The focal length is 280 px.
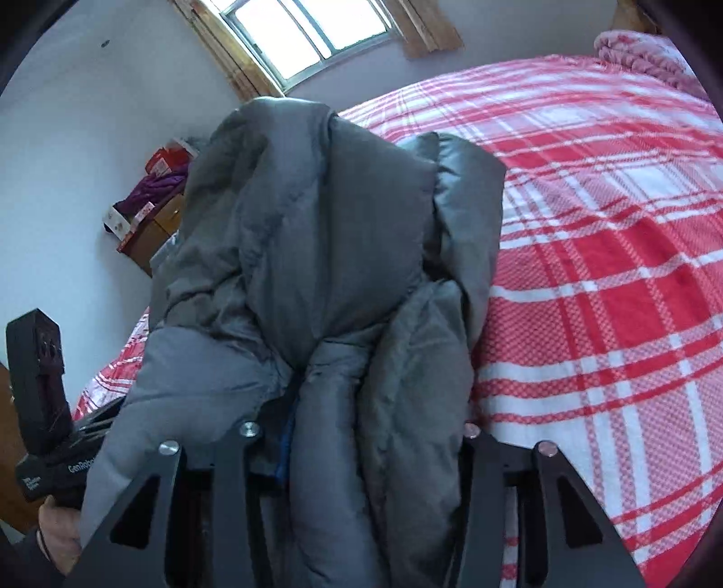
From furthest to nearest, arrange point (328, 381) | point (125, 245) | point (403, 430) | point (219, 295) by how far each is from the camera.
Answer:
point (125, 245), point (219, 295), point (328, 381), point (403, 430)

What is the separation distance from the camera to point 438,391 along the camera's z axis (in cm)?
7.9

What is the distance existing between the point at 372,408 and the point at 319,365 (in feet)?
0.097

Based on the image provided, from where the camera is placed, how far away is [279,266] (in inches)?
4.23

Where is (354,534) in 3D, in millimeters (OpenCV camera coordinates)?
(0, 67, 63)

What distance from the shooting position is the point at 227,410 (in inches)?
3.76

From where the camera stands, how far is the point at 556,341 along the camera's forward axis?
0.317ft

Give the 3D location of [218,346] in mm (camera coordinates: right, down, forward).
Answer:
(-60, 16, 112)

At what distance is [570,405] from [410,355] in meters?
0.067

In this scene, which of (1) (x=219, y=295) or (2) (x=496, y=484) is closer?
(2) (x=496, y=484)

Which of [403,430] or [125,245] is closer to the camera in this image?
[403,430]

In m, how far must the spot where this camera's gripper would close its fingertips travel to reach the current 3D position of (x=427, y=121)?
0.413

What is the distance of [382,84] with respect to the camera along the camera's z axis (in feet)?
4.699

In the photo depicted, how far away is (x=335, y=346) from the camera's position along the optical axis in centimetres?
10.5

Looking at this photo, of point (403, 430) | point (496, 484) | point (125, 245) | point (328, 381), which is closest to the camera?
point (496, 484)

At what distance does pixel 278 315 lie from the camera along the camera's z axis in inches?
4.34

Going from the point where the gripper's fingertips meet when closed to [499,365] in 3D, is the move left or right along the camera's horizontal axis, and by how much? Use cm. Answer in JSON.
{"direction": "right", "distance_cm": 5.8}

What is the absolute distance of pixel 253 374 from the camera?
108 millimetres

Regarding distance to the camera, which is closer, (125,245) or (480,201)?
(480,201)

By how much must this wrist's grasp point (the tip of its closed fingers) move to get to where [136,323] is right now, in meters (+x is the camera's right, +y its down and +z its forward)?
(-1.510, 0.064, 1.373)

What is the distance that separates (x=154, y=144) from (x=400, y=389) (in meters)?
2.776

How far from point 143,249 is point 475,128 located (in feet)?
6.283

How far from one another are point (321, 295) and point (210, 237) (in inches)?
2.68

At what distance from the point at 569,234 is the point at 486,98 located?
39.6 cm

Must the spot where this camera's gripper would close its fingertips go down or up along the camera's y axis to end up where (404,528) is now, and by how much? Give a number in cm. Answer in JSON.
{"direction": "down", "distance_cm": 2.3}

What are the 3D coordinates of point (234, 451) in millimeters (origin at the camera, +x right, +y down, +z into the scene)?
(-34, 41, 68)

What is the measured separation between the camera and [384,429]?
7.8 centimetres
